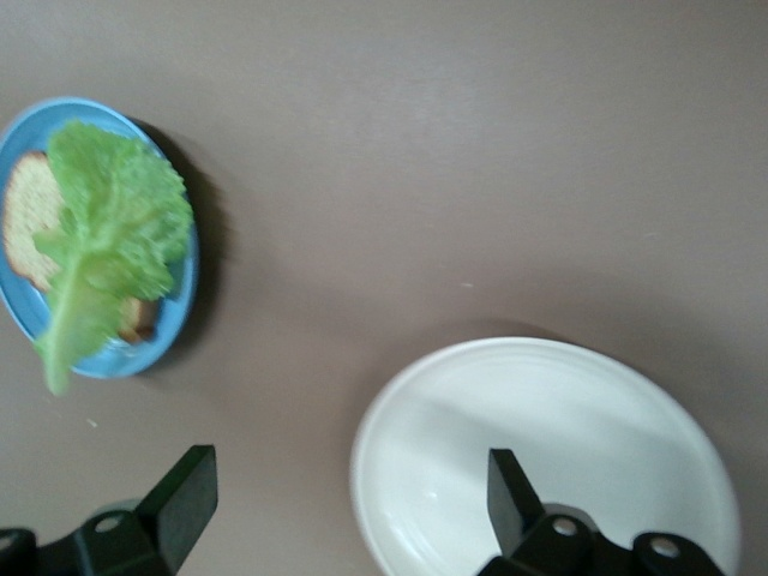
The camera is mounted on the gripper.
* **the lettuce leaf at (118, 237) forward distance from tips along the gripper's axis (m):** 0.143
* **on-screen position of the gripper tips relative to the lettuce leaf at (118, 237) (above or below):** below
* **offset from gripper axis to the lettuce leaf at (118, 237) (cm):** 16.0 left and 7.8 up
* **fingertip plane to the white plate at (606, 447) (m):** 0.083
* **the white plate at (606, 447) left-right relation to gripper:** right
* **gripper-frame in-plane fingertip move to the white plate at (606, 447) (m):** 0.132 right and 0.036 down
